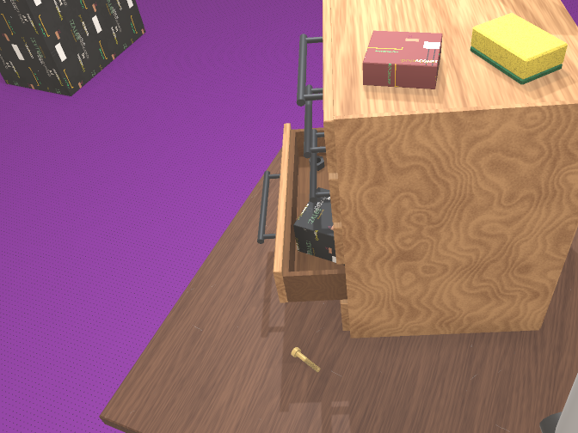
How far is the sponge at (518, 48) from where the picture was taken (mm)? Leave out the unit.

589

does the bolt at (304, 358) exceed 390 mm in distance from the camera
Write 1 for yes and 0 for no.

1

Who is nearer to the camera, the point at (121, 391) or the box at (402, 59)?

box at (402, 59)

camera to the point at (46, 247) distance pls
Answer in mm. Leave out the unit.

2043

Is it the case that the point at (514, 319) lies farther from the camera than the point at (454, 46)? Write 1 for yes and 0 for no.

1

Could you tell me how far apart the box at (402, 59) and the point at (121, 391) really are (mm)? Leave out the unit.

642

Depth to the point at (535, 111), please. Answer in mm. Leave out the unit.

572

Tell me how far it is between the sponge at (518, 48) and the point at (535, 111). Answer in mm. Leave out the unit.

73

